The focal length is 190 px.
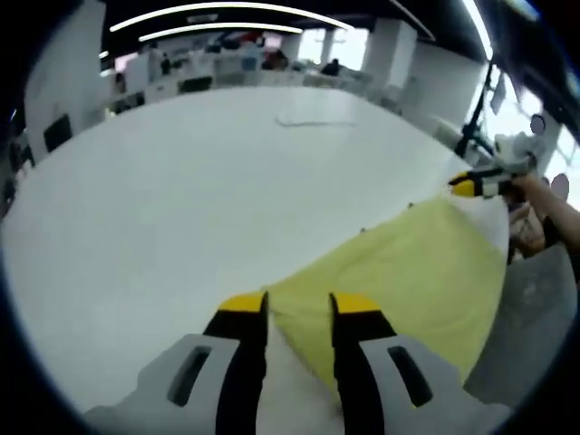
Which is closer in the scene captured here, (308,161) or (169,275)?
(169,275)

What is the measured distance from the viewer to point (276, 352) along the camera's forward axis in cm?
11.9

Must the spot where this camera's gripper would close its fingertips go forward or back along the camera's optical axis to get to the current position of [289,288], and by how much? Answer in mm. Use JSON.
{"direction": "forward", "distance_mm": 34}

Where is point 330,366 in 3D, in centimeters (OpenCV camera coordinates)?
(2.6, 11.9, 11.2)

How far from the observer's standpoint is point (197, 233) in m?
0.186

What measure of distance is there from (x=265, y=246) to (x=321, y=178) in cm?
14.7

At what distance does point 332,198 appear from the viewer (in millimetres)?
257

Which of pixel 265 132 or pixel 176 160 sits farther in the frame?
pixel 265 132

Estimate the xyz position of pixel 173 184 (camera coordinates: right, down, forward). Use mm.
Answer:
(-177, -40, 233)

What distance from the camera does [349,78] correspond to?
2.177m

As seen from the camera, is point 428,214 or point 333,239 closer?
point 333,239

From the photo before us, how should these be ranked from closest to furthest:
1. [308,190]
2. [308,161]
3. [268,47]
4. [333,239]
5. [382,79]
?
[333,239], [308,190], [308,161], [382,79], [268,47]

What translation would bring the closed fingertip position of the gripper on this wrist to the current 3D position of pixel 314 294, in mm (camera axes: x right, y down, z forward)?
(17, 21, 33)

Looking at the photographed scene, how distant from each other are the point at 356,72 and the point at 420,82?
2.445 meters

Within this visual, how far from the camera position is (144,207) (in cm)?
19.5

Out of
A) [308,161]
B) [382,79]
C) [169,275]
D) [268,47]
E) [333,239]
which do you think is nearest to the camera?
[169,275]

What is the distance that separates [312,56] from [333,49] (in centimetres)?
65.2

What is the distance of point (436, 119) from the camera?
1.655 m

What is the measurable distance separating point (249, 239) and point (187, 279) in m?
0.076

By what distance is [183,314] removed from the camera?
12.5cm

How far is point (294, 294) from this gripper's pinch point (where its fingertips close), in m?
0.036

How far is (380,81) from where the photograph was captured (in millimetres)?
3209

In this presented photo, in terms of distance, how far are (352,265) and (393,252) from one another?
61mm

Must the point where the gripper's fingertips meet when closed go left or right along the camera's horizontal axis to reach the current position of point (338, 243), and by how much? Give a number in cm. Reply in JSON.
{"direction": "right", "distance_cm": 4.8}

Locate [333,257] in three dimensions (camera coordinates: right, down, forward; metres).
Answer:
(0.037, 0.046, 0.189)

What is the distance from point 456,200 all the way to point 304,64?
264.0 centimetres

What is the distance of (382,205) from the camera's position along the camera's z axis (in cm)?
26.5
